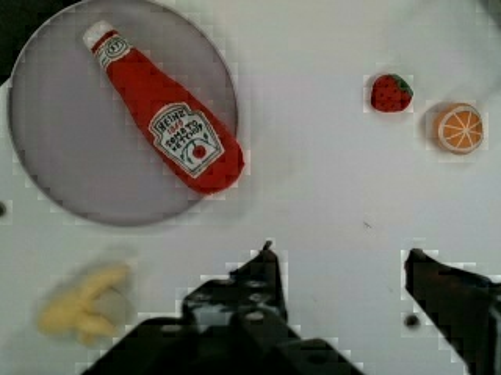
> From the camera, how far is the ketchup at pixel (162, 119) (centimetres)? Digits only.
47.3
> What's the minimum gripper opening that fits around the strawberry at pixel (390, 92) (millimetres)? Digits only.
45
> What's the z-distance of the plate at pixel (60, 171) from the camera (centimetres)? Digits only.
51.0
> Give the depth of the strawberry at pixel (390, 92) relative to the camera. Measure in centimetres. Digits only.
53.9
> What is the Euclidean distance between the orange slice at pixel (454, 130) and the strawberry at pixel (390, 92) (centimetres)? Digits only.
8.1
